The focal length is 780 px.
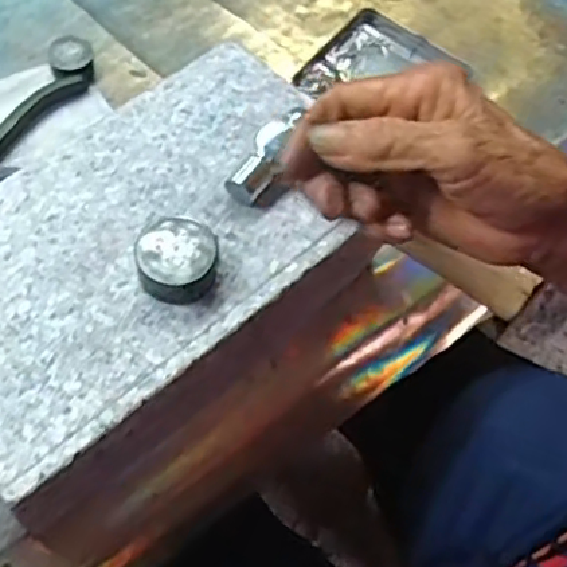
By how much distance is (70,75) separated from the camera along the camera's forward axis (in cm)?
51.3

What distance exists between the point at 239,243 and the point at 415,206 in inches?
3.65

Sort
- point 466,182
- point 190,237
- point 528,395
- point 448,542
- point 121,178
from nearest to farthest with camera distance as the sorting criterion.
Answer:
1. point 466,182
2. point 190,237
3. point 121,178
4. point 448,542
5. point 528,395

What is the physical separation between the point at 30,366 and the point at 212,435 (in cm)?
12.3

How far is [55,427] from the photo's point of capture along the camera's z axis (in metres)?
0.34

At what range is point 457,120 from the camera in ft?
0.98

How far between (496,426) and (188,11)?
363 millimetres

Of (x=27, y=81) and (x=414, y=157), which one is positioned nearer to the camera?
(x=414, y=157)

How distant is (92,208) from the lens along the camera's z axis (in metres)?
0.39

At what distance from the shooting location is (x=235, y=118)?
1.395 ft

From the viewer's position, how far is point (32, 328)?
0.36m

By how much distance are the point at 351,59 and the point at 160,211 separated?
22.9cm

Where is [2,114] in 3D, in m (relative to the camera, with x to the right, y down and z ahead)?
(-0.185, -0.110, 0.497)

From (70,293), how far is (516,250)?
0.661 feet

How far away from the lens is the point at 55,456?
337 mm

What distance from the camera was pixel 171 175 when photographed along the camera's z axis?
406 millimetres

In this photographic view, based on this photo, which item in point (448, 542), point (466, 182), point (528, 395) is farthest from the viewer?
point (528, 395)

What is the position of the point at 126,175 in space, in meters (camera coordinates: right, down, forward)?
(-0.082, -0.057, 0.404)

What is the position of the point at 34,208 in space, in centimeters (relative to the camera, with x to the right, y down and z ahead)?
(-12.7, -3.8, 39.0)

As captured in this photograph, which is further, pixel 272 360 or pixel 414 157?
pixel 272 360

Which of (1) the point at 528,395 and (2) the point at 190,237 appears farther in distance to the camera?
(1) the point at 528,395

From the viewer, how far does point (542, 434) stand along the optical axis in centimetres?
50.8

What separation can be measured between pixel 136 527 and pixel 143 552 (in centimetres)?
2.0
